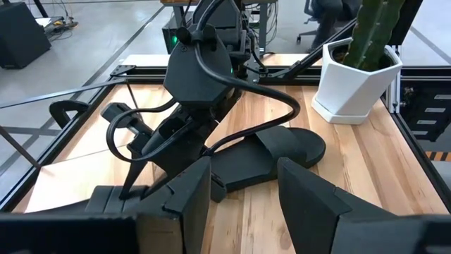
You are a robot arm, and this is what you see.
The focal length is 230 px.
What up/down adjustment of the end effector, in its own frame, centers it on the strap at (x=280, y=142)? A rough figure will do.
Down by 10 cm.
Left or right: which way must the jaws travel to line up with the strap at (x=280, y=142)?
Right.
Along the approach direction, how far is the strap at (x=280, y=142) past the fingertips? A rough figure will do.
27 cm.
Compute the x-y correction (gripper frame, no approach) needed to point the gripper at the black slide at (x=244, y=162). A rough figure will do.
Right by 2 cm / down by 14 cm.
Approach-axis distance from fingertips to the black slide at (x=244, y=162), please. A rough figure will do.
27 cm.
